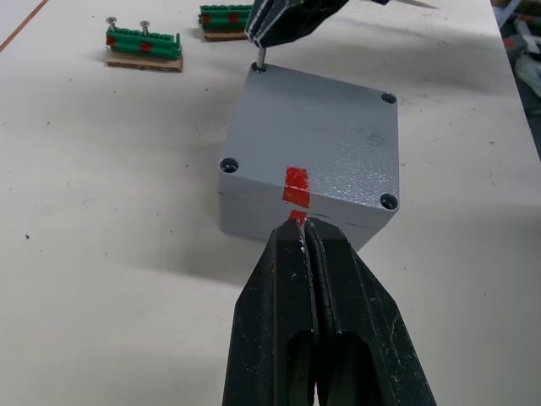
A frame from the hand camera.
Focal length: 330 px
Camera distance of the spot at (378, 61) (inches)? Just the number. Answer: 11
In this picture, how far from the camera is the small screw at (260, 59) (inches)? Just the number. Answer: 6
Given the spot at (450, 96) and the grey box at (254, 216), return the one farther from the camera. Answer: spot at (450, 96)
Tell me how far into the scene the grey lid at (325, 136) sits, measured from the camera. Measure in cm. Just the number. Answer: 15
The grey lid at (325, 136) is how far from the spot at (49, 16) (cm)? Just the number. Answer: 24
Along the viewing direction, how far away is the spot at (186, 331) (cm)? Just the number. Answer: 15
